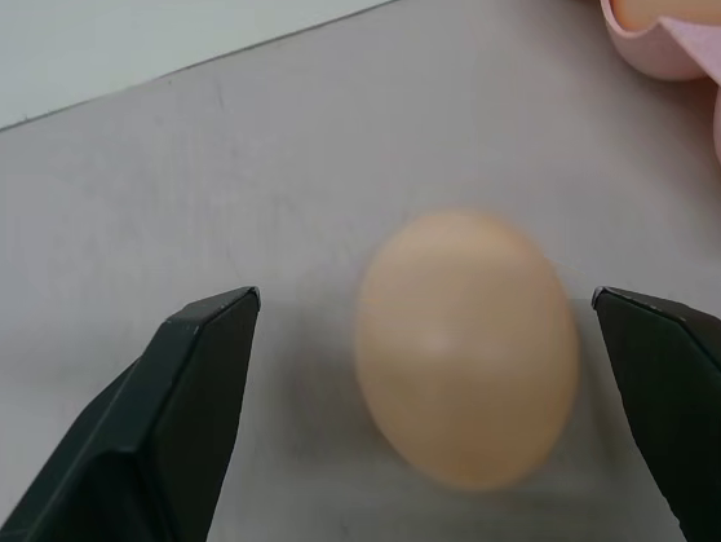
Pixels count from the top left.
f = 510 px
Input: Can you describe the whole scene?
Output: A slightly blurry, light brown egg lies on a plain grey surface, with a dark gripper jaw on either side of it. In the top right corner, part of a pink holder is visible with another egg-coloured object in it. A paler area fills the top left corner.
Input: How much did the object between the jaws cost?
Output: I can't tell its cost from the photo.
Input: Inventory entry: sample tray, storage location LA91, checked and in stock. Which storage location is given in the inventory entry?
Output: The storage location is LA91.
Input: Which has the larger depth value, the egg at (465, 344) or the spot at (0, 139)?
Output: spot at (0, 139)
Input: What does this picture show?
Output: It shows a light brown egg on a grey surface between the two dark jaws of a gripper.
